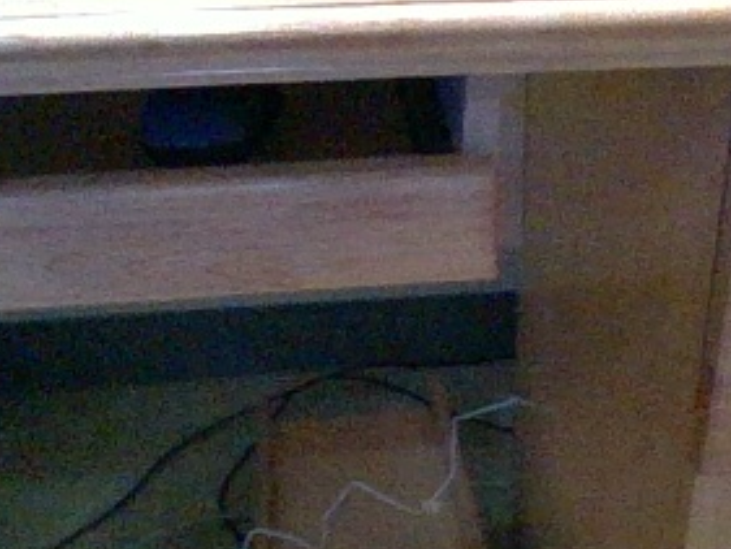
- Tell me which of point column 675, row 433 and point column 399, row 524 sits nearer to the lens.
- Looks like point column 675, row 433.
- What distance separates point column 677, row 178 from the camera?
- Estimated at 19.3 inches.
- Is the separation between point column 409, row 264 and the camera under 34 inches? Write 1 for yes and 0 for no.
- 1
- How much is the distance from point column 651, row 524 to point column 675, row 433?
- 3.2 inches
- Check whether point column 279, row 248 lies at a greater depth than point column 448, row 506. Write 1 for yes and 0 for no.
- 0
